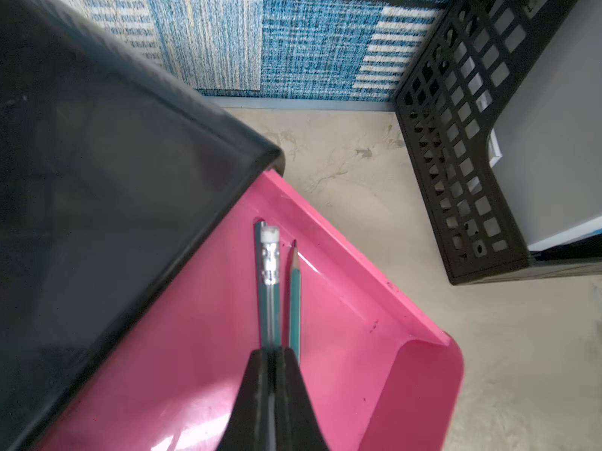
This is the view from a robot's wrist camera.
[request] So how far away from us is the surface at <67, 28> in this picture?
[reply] Somewhere near 103 mm.
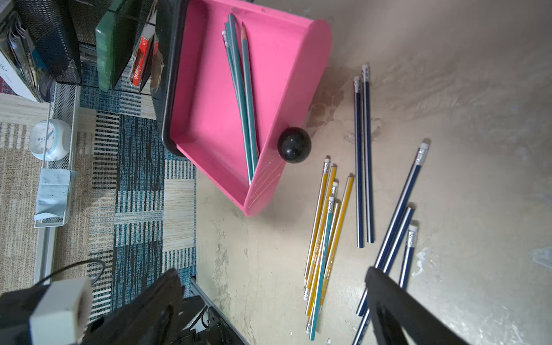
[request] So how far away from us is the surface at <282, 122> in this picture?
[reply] Somewhere near 172 mm.
